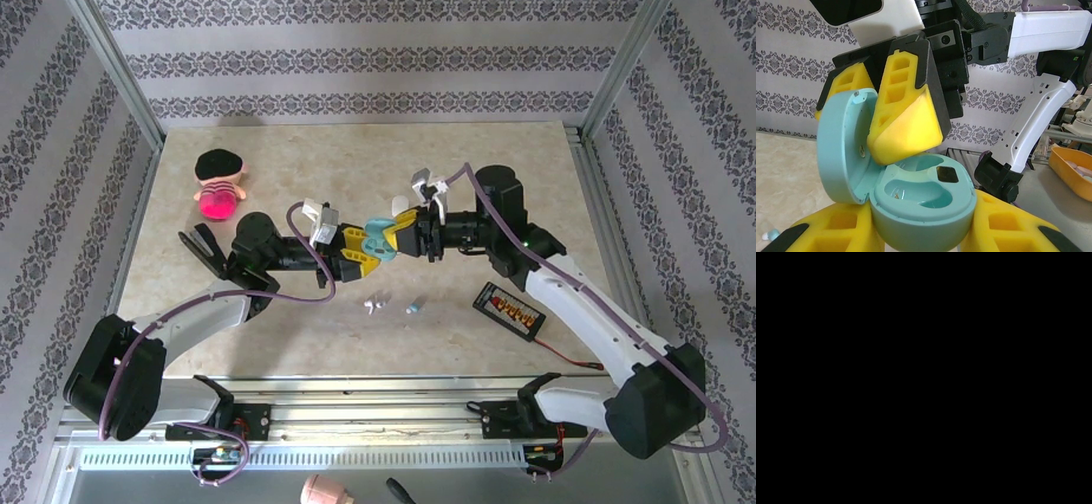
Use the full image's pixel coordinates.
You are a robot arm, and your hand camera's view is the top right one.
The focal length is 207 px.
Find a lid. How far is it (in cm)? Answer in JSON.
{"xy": [840, 152], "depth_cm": 5.9}
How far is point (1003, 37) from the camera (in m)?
0.225
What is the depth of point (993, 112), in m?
0.728
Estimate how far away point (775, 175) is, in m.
0.484
